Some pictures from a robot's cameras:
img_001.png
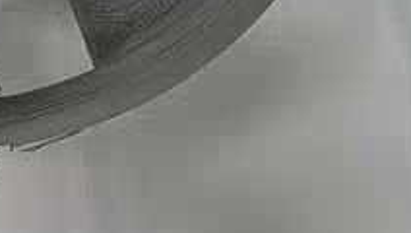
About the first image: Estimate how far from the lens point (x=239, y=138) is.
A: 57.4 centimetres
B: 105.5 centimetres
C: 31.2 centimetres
C
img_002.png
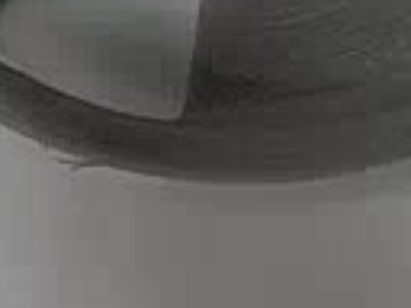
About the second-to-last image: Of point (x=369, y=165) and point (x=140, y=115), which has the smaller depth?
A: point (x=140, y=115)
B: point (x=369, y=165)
A
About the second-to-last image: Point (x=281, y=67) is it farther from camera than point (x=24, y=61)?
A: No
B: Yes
B
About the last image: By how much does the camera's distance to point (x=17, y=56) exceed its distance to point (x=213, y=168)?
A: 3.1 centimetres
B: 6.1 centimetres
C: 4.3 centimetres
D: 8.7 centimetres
C
